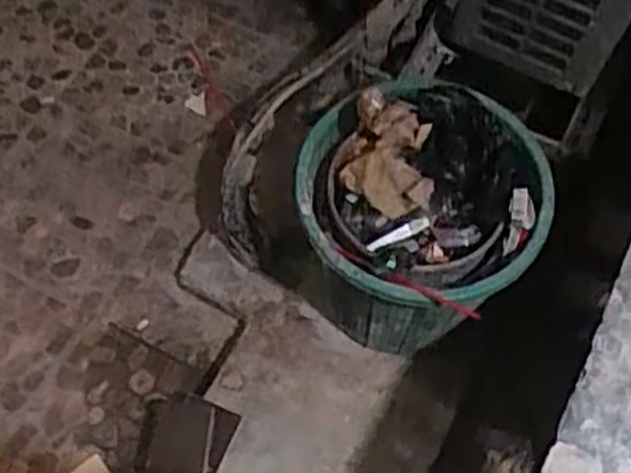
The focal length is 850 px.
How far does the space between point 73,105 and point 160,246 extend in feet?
1.014

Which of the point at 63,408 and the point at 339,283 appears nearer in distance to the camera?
the point at 339,283

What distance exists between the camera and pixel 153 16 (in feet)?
5.056

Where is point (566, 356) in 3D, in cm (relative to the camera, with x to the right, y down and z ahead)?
(40.3, 19.3, 137.5)

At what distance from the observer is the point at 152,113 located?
4.670ft

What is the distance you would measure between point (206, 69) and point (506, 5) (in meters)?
0.568

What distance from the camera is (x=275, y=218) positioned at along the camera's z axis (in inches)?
46.20

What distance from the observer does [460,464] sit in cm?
129.7

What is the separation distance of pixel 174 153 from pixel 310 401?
489mm

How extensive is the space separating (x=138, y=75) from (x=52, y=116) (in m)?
0.181

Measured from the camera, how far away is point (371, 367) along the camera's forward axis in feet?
4.042

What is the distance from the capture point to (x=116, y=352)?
1.293 meters

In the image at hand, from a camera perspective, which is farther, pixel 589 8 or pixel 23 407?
pixel 23 407

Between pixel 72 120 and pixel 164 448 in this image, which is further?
pixel 72 120

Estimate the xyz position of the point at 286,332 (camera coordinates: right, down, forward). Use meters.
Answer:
(-0.043, 0.141, 1.244)

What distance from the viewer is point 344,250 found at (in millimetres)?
1002

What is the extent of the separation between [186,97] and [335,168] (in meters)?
0.466

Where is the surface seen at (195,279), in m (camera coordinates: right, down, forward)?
(-0.183, 0.066, 1.292)

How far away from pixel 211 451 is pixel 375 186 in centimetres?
46.1

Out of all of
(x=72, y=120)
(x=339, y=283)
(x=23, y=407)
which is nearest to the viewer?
(x=339, y=283)

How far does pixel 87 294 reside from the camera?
4.332 ft

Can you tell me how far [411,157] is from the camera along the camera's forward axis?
102.4 centimetres

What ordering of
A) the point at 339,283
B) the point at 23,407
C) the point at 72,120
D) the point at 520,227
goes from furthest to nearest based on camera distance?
1. the point at 72,120
2. the point at 23,407
3. the point at 339,283
4. the point at 520,227
